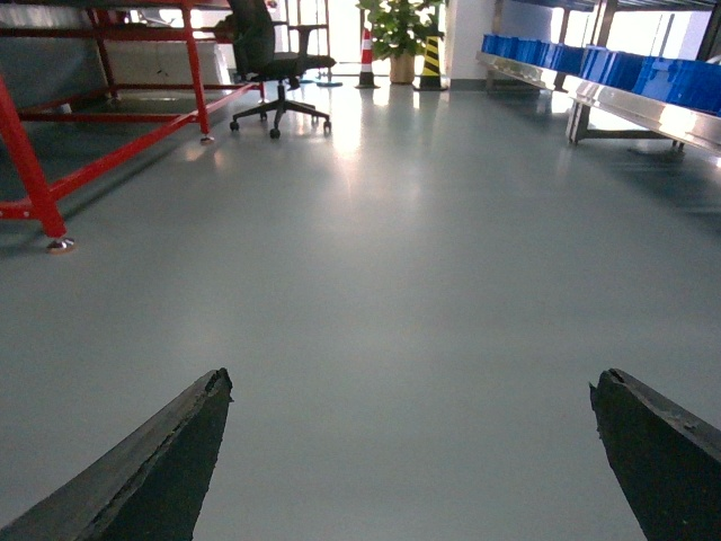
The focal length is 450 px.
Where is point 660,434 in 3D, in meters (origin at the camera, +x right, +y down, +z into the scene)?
(0.052, 0.028, 0.079)

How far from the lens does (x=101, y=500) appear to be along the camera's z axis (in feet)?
0.21

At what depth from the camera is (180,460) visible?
79mm

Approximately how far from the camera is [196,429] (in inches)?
3.26

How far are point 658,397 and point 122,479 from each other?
0.312 feet

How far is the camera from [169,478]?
7.6 centimetres

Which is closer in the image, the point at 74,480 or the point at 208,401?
the point at 74,480

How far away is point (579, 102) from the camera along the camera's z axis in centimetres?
234.3

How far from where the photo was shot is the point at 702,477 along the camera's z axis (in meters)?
0.07

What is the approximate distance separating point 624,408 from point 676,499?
17 millimetres

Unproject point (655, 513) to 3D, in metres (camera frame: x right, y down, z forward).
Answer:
(0.052, 0.043, 0.082)

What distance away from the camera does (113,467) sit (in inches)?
2.75

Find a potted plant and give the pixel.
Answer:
[400, 27]

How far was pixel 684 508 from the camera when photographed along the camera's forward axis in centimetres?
7.5

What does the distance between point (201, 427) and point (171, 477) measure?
11mm
